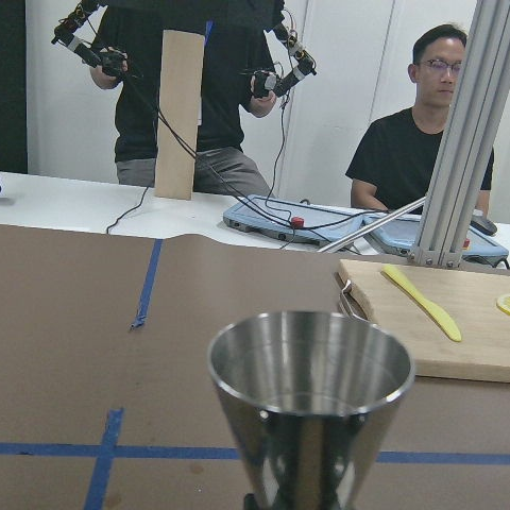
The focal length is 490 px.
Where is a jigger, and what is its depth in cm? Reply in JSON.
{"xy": [312, 385], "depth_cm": 12.3}
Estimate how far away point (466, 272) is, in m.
0.664
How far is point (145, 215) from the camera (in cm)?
111.0
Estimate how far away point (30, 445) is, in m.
0.308
